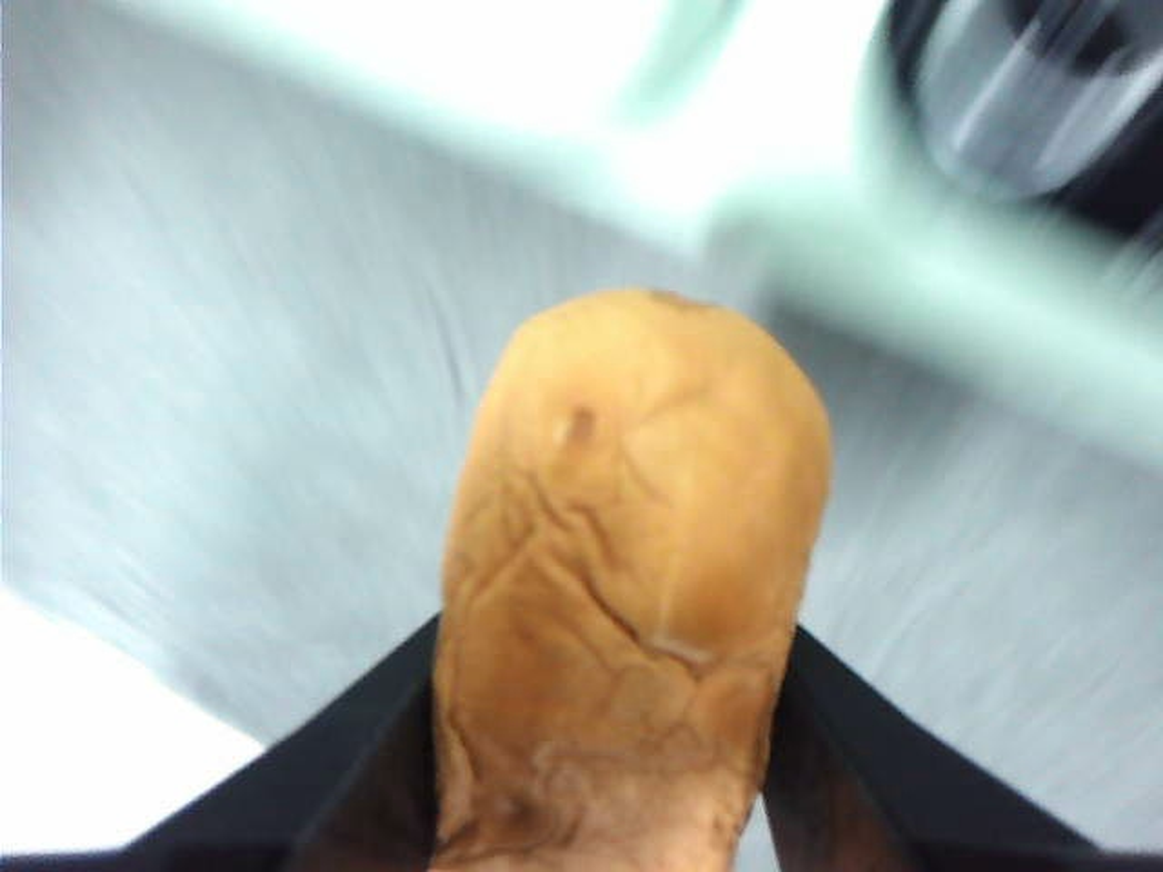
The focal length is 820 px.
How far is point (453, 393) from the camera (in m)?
0.236
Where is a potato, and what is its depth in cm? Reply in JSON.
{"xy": [627, 589], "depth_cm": 8.6}
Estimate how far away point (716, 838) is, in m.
0.091
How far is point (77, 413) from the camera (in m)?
0.271
